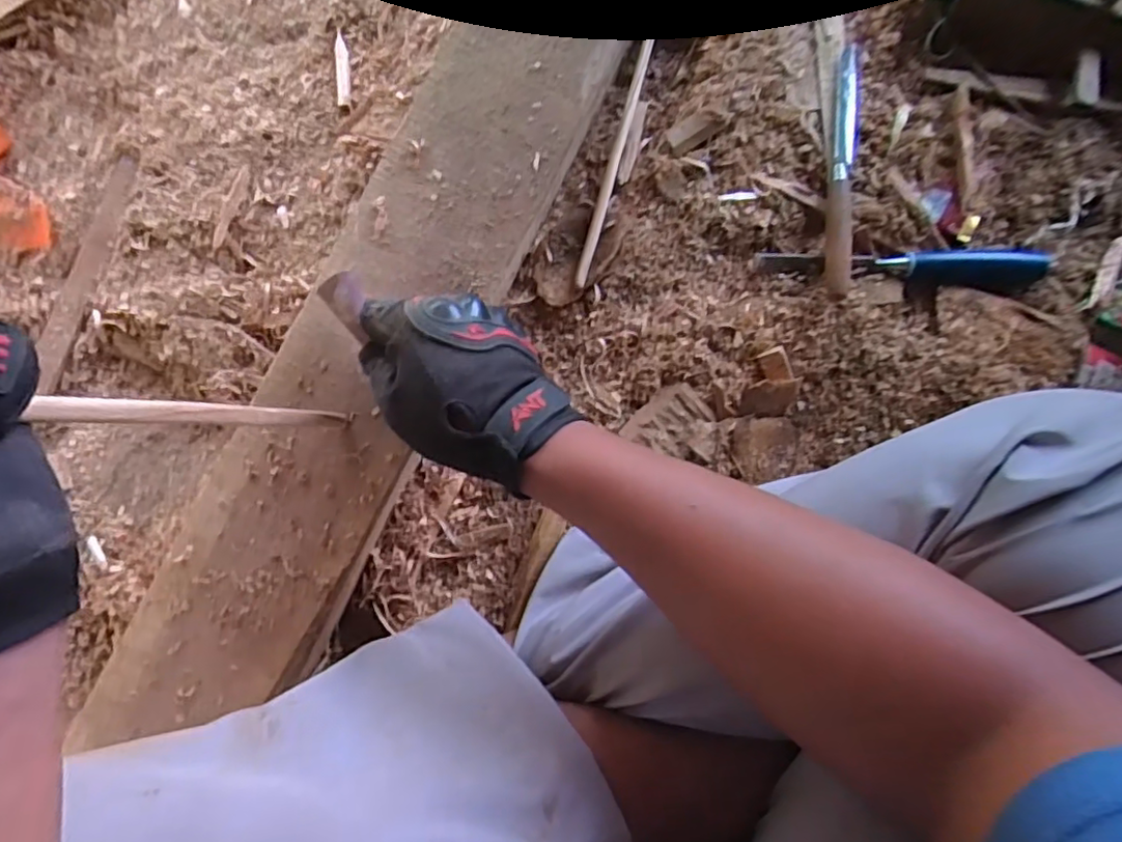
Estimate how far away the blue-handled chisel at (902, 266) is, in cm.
52.3
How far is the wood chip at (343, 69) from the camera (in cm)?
57.2
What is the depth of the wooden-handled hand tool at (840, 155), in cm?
52.8
